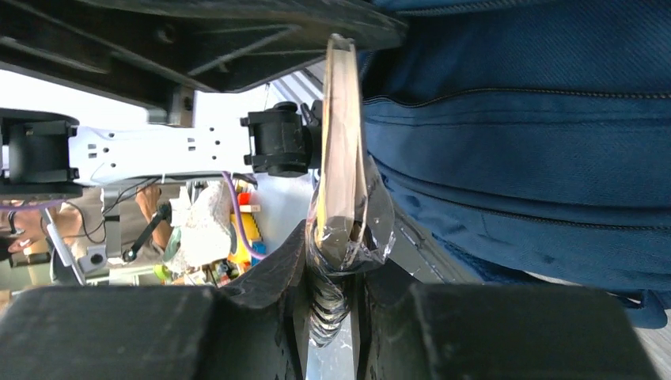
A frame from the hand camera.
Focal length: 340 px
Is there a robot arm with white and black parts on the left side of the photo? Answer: Yes, a white and black robot arm is visible on the left.
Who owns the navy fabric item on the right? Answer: The photo can't show who owns it.
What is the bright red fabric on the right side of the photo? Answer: The fabric on the right isn't red; it is a dark blue item with visible seams.
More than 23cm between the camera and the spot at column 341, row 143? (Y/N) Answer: N
